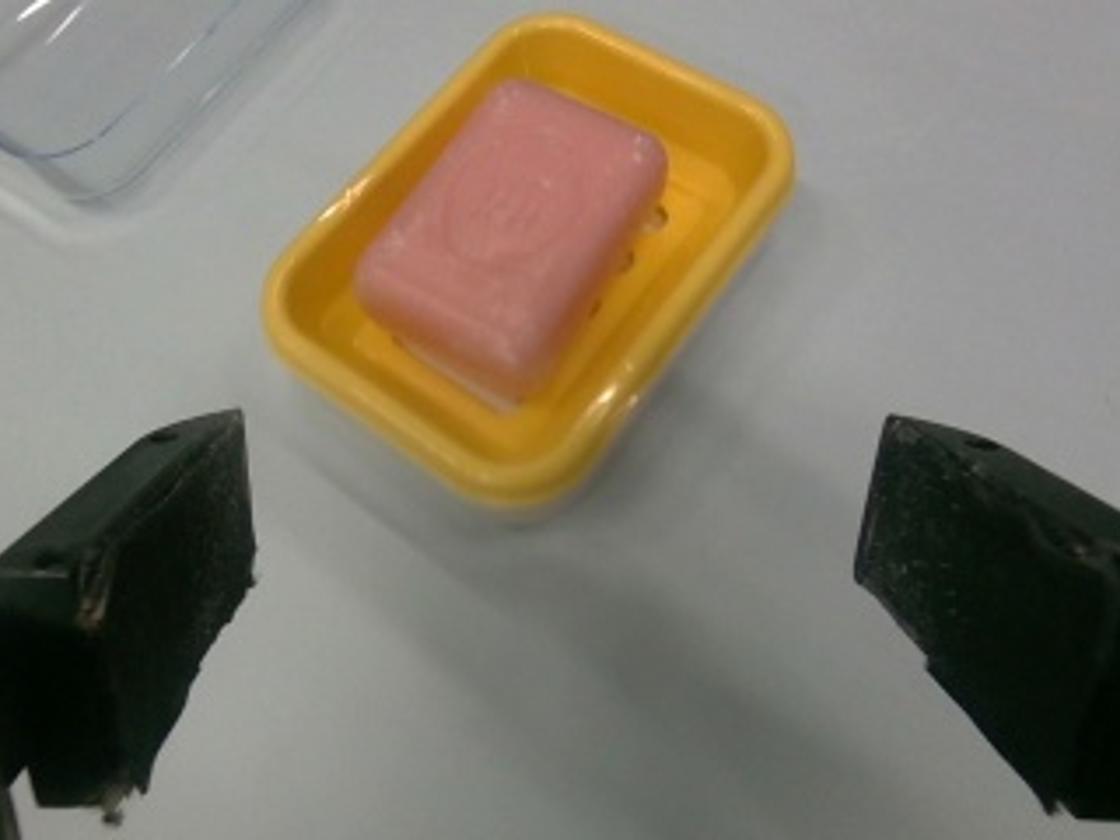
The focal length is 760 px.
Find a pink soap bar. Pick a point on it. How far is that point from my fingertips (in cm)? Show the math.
Where the fingertips would meet: pixel (538, 463), depth ≈ 11.2 cm
Pink soap bar: pixel (491, 257), depth ≈ 18.0 cm
Ahead = object depth - fingertip depth = 18.0 - 11.2 = 6.8 cm
Right of the fingertips ≈ -0.6 cm
Down from the fingertips ≈ -4.5 cm
Distance = sqrt(ahead^2 + right^2 + down^2) = sqrt(6.8^2 + (-0.6)^2 + (-4.5)^2) = 8.2 cm
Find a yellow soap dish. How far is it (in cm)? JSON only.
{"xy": [719, 131], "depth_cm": 20.5}
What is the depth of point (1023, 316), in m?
0.209
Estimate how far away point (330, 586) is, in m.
0.197
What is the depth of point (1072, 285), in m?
0.211
